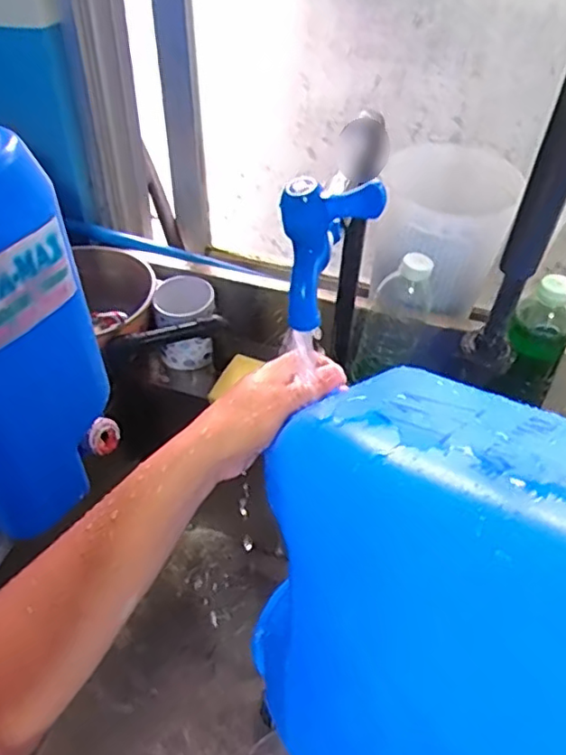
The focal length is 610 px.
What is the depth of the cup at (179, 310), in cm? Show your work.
Endpoints: (183, 275), (183, 371)
True size ≈ 12.8 cm
Apparent size = 371 − 275 = 96 px
Distance = focal length × true size / apparent size = 610 × 12.8 / 96 = 81.3 cm
